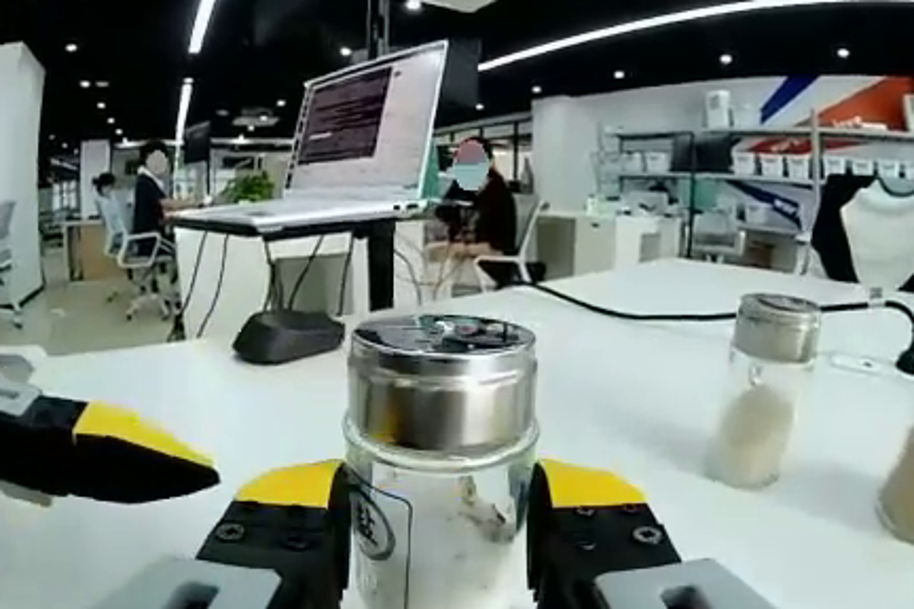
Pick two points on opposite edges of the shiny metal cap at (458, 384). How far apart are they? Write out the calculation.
True size ~ 4.0 cm
Endpoints: (350, 384), (534, 384)
Apparent size = 534 - 350 = 184 px
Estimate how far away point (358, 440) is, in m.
0.094
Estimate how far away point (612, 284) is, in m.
0.666
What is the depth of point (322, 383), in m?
0.302
